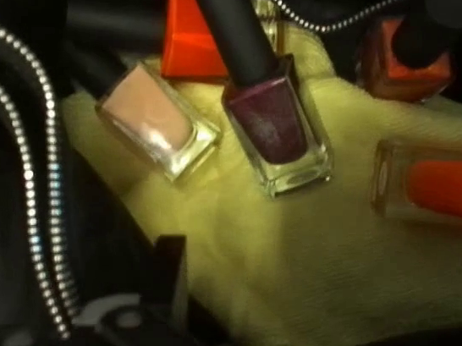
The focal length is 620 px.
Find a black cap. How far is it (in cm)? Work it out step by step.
Pixel: (447, 13)
Edges: (417, 3), (456, 40)
Size in pixels = √((456 − 417)² + (40 − 3)²) = 54 px
Actual size ≈ 1.7 cm
Depth = focal length × actual size ÷ size in pixels = 620 × 1.7 ÷ 54 = 19.5 cm
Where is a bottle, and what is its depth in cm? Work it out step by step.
Pixel: (285, 145)
Edges: (221, 98), (293, 69)
Size in pixels = √((293 − 221)² + (98 − 69)²) = 78 px
Actual size ≈ 2.6 cm
Depth = focal length × actual size ÷ size in pixels = 620 × 2.6 ÷ 78 = 20.7 cm
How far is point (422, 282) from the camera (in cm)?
23.2
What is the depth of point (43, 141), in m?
0.154
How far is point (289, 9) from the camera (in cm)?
21.7
